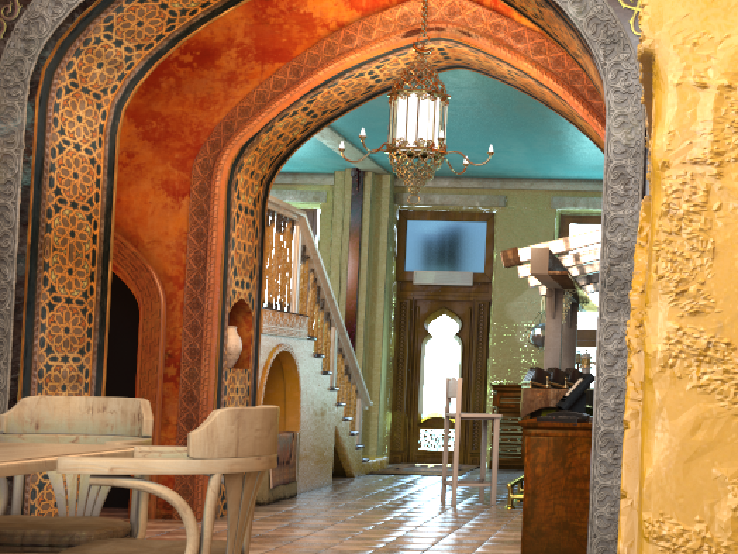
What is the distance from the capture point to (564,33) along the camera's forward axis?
8.10 m

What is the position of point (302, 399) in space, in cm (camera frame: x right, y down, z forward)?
(-68, 136, 1378)

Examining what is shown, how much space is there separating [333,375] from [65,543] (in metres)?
10.3

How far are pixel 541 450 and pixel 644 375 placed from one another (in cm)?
593

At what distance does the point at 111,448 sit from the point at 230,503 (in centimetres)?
63

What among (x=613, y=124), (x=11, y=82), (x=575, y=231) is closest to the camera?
(x=613, y=124)

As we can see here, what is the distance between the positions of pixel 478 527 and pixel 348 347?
544 centimetres

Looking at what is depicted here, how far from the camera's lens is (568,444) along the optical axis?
7391 mm

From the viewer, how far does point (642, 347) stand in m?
1.77

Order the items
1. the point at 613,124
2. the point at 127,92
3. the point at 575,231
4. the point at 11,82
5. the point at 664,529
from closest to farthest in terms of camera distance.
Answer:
the point at 664,529 < the point at 613,124 < the point at 11,82 < the point at 127,92 < the point at 575,231

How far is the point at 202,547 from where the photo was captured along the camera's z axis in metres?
4.05

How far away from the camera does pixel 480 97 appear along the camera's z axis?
13.6 m

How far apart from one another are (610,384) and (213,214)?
513 centimetres

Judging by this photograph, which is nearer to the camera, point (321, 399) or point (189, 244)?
point (189, 244)

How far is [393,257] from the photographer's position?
19.1 meters

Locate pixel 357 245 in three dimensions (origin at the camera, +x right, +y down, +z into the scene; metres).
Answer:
(-0.14, -0.45, 18.54)

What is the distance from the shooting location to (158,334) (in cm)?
1140

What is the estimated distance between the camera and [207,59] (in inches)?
455

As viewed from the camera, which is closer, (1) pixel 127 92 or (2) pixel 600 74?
(2) pixel 600 74

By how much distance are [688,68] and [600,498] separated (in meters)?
5.82

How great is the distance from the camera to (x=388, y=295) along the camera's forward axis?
1890 cm

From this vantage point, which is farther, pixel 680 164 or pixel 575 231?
pixel 575 231

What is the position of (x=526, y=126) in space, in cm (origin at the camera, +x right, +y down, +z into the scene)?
(188, -186, 1485)
